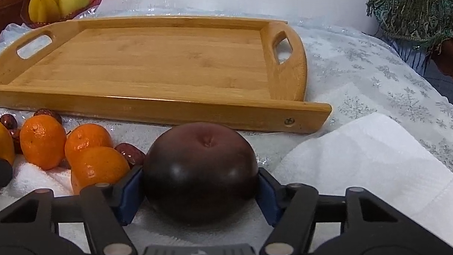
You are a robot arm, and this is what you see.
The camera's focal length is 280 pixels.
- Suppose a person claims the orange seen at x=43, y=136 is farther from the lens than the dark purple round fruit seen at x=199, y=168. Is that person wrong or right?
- right
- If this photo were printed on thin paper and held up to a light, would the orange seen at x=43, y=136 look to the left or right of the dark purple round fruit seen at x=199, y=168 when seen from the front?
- left
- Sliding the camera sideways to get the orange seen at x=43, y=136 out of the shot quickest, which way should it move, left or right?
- right
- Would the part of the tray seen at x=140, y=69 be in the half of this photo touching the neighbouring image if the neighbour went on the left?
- yes
